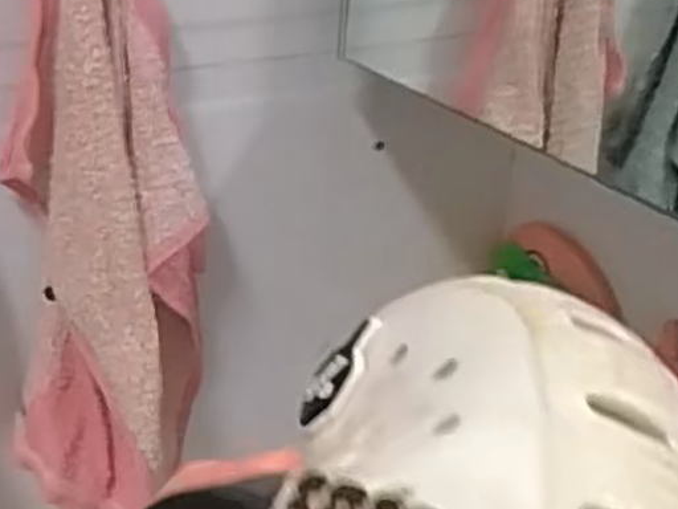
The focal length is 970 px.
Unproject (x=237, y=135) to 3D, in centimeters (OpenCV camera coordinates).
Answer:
(-6.2, -7.0, 58.1)

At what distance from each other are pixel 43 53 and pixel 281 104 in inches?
6.12

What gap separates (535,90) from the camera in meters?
0.61

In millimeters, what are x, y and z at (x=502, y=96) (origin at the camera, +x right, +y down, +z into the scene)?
(88, -91, 605)

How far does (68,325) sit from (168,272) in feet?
0.21

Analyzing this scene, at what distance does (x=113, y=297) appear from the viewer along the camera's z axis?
49.7cm

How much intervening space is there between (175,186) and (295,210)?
125mm

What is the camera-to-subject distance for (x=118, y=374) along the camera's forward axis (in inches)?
20.19

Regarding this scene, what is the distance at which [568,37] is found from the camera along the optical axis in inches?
23.87

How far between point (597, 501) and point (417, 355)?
0.07m

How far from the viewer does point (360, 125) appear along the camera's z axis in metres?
0.60

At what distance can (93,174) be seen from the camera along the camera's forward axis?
0.48m

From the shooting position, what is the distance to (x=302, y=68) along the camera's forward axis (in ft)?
1.86

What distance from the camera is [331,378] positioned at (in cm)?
27.8

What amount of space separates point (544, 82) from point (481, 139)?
4.7 cm

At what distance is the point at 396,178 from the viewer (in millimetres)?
632

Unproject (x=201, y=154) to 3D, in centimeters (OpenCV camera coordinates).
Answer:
(-8.3, -6.0, 57.8)
